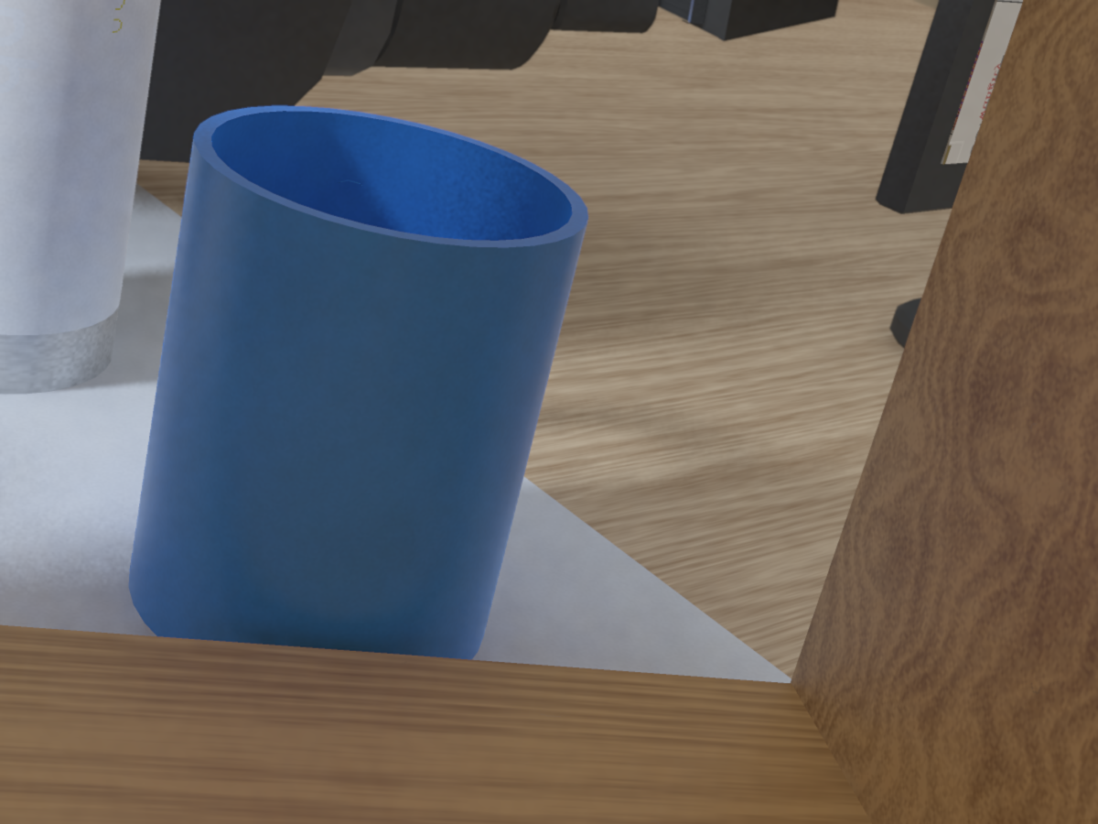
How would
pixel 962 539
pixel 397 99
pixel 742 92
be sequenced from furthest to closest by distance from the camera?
pixel 742 92, pixel 397 99, pixel 962 539

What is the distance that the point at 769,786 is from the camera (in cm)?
28.9

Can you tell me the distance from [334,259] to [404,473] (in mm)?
41

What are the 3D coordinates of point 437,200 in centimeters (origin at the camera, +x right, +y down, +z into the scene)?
(-2.2, -4.3, 33.8)

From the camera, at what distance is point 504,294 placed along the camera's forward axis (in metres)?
0.283

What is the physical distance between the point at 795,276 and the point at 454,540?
0.332 m

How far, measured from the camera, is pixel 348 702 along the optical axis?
28.3 cm

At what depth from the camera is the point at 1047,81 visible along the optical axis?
0.855ft

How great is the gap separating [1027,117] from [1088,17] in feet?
0.062

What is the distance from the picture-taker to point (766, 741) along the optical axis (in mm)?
302

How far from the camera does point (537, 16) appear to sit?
513 millimetres

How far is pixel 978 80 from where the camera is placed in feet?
1.213

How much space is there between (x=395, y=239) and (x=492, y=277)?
0.019 m

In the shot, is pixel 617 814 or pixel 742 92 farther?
pixel 742 92

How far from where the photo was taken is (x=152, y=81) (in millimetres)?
448

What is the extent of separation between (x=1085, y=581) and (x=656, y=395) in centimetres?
24.7

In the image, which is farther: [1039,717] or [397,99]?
[397,99]

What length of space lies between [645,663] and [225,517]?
0.097 m

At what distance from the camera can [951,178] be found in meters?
0.382

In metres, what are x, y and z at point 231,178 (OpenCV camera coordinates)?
(-0.052, -0.038, 0.278)

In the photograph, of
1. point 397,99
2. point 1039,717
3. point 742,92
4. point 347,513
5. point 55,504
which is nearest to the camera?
point 1039,717

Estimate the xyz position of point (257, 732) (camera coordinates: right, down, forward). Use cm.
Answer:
(-4.7, 5.1, 27.0)

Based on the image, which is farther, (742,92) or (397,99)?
(742,92)
